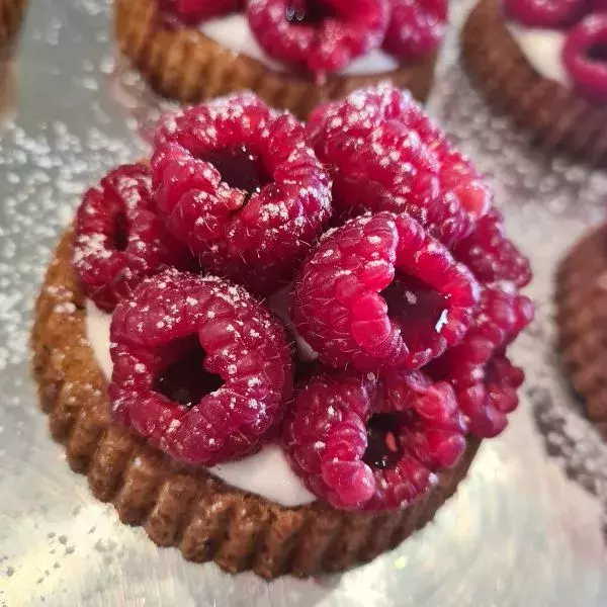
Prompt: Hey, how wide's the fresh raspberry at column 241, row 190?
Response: Approximately 20 millimetres.

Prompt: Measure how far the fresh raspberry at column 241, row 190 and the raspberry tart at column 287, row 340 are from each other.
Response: Roughly 20 millimetres.

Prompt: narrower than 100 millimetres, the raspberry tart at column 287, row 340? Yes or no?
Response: yes

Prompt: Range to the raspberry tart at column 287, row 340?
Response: It's 182 millimetres away.

